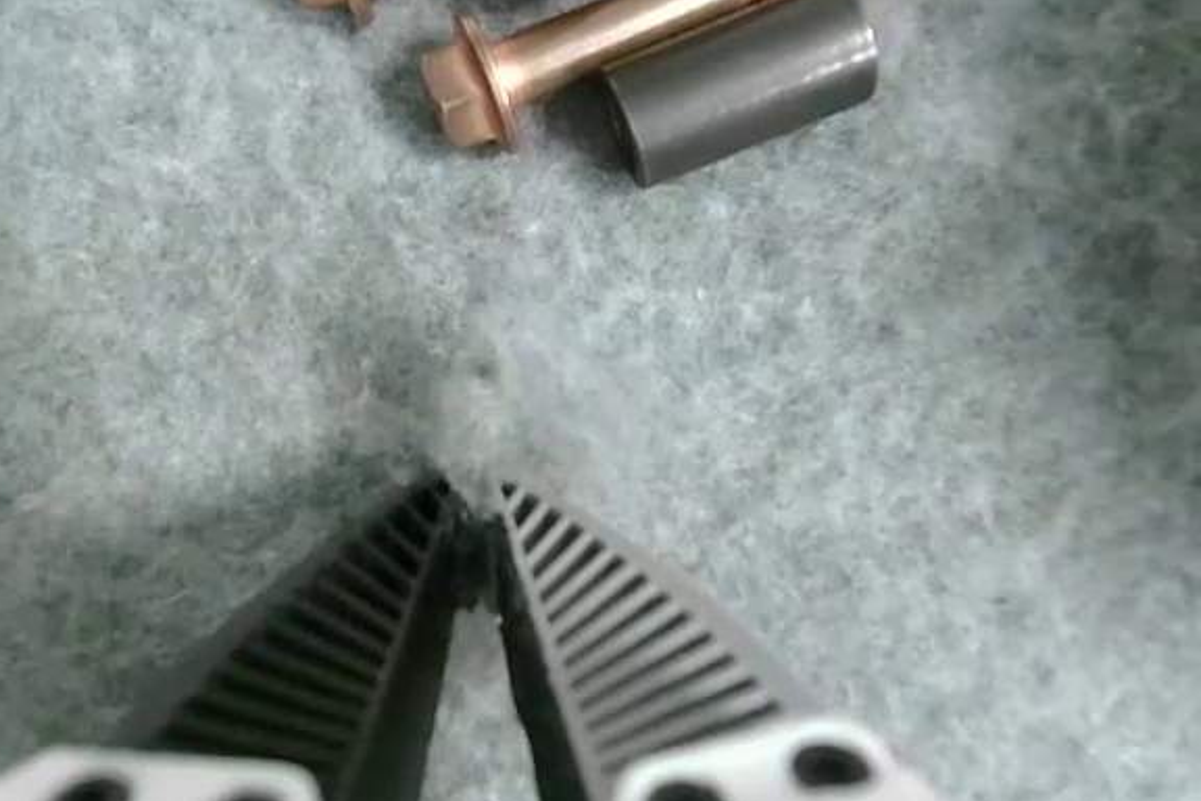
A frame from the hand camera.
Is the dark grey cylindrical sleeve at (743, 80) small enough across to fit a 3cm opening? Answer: yep
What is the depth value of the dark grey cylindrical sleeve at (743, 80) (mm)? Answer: 126mm.
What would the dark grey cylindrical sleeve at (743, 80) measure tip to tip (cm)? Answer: Approximately 3.6cm.
